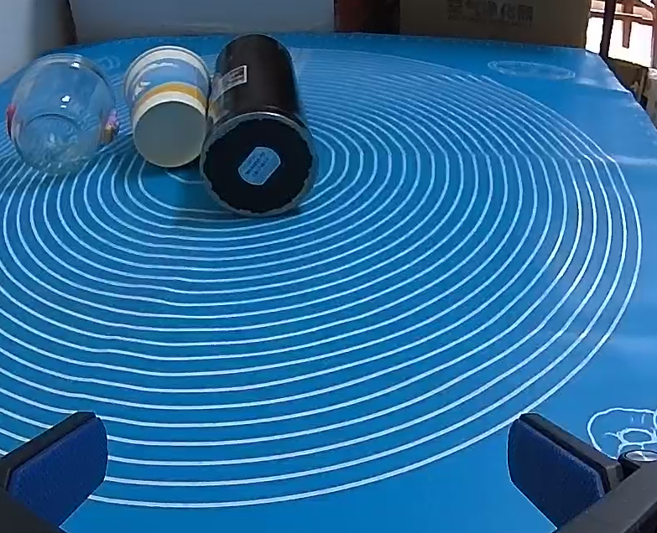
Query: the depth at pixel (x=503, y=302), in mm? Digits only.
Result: 309
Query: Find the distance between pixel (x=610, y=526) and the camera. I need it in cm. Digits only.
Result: 7.0
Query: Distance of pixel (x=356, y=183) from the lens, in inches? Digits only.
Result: 16.2
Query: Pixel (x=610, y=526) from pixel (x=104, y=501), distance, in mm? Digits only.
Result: 200
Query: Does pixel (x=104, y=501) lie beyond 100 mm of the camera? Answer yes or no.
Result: yes
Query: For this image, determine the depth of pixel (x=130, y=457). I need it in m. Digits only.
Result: 0.235
